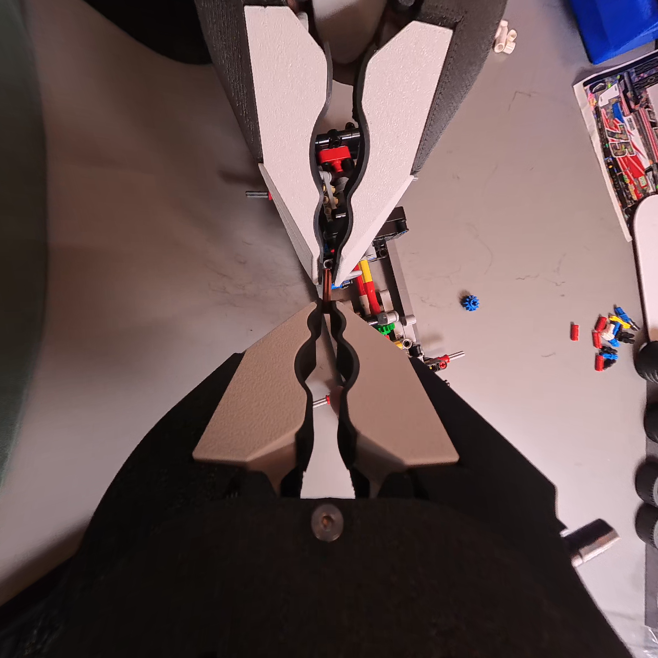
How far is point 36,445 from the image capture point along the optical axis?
0.606 feet

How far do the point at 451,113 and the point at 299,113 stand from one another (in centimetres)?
5.4

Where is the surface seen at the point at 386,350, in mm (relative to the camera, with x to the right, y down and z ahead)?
(20, 8, 98)

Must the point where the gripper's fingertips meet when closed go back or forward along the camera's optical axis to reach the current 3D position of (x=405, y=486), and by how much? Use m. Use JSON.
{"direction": "back", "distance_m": 0.095}

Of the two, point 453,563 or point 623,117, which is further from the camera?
point 623,117

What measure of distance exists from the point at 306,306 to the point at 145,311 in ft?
0.466

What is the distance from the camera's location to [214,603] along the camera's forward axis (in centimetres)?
4.1

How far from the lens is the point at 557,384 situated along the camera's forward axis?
0.267m

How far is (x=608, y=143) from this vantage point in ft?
0.901

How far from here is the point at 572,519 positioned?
0.272 m

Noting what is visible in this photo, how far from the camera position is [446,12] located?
0.270 ft

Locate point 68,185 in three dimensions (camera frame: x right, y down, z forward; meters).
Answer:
(-0.176, -0.097, 0.187)

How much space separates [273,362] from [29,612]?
243 mm

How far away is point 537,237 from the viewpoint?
0.260m

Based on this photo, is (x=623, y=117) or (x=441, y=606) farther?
(x=623, y=117)

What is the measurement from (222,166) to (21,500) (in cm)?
26.7

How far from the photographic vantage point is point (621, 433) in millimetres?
283

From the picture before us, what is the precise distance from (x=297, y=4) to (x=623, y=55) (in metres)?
0.399

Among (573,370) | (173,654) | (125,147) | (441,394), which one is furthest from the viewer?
(573,370)

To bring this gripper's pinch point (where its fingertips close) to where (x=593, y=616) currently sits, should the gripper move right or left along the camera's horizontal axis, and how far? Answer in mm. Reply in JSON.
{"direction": "right", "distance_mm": 41}

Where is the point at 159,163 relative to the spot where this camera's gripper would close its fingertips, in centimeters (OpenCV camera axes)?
(-12.1, -10.4, 4.5)

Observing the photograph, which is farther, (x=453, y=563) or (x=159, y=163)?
(x=159, y=163)

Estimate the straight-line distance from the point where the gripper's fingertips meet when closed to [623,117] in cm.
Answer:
37.8

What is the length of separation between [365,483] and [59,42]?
15.10 inches

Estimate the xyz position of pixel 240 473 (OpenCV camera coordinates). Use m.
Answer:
(-0.020, 0.032, 0.061)

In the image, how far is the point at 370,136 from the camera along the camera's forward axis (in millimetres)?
102

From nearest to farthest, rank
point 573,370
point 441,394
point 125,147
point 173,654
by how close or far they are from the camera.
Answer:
1. point 173,654
2. point 441,394
3. point 125,147
4. point 573,370
